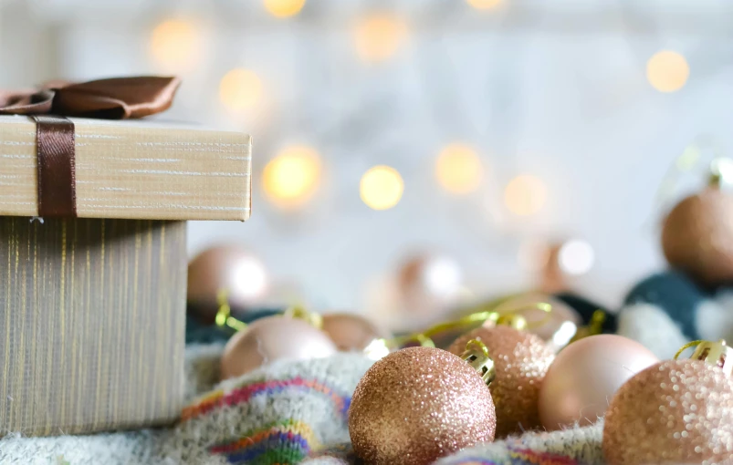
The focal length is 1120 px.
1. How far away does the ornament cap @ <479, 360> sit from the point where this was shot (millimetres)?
322
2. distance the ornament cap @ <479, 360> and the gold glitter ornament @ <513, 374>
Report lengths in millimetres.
17
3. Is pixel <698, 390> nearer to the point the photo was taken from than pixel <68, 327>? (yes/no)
Yes.
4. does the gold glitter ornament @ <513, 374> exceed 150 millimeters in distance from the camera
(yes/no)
Yes.
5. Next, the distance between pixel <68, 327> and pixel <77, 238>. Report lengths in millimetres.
27
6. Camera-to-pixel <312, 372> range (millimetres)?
354
